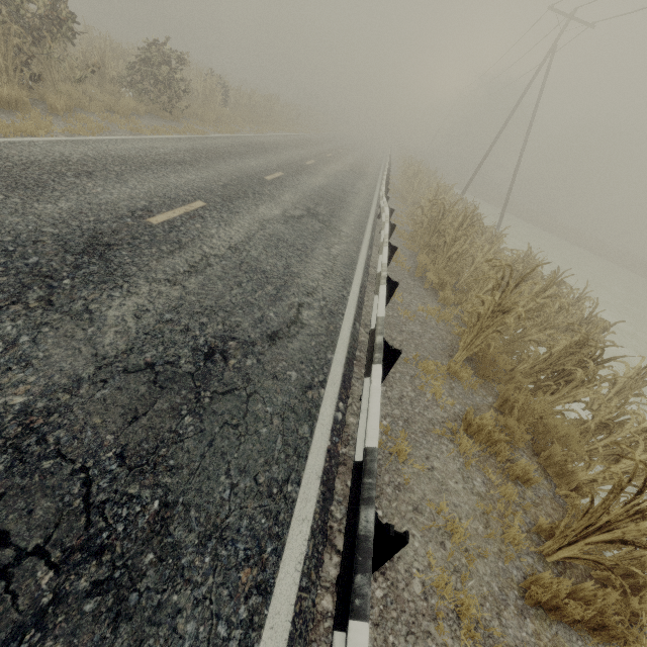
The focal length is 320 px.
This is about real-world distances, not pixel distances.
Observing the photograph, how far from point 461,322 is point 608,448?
3.40 m

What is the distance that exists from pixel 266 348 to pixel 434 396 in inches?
103

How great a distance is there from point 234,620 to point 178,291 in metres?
3.39

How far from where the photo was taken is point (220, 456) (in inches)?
107

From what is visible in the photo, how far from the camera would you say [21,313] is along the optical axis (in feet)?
10.00

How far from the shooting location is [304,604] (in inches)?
87.4

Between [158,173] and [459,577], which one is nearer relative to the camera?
[459,577]

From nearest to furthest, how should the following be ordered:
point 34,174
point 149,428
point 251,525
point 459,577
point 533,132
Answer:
point 251,525 → point 149,428 → point 459,577 → point 34,174 → point 533,132

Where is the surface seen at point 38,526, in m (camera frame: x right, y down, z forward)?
(-1.72, 1.22, 1.95)

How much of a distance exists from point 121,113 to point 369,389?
13.3 metres

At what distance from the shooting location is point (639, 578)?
3230 mm

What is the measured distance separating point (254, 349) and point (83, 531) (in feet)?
7.31

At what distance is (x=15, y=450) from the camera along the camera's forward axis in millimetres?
2193

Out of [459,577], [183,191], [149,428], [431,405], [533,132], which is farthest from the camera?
[533,132]

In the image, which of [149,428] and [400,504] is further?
[400,504]

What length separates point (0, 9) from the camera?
789 cm

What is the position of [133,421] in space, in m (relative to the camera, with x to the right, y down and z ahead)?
(-1.56, 0.80, 2.66)

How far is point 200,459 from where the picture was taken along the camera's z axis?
8.65 ft

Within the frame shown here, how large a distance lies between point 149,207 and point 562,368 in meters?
7.79

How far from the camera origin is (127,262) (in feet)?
14.0

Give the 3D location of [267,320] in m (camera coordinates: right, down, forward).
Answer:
(-0.77, -0.03, 4.44)

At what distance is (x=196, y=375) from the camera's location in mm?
3266

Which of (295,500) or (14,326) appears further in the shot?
(14,326)
